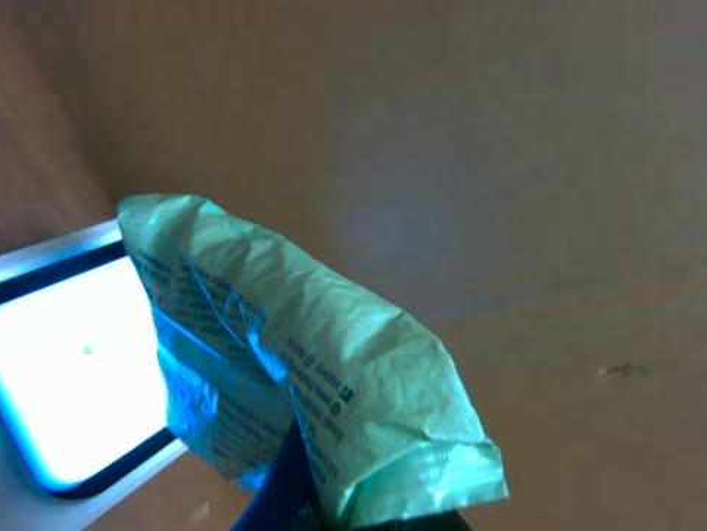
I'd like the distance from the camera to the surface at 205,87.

about 9.5in

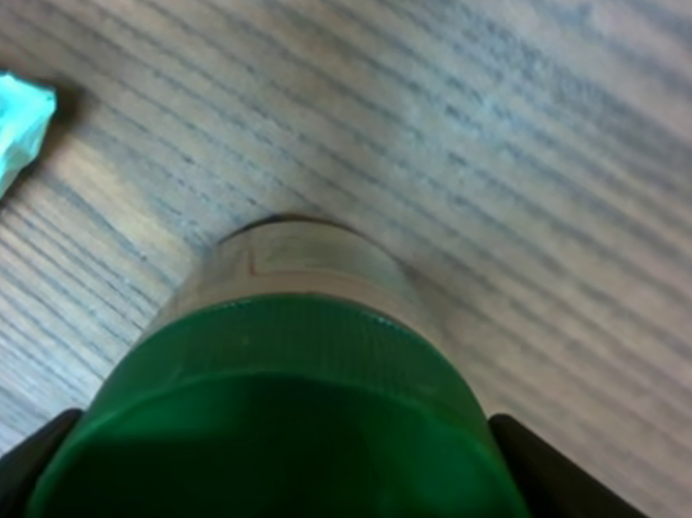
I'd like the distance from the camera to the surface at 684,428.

about 6.3in

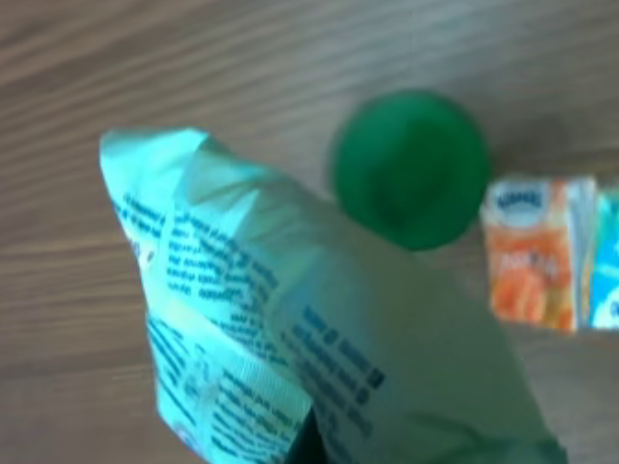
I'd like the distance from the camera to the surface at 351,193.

about 9.5in

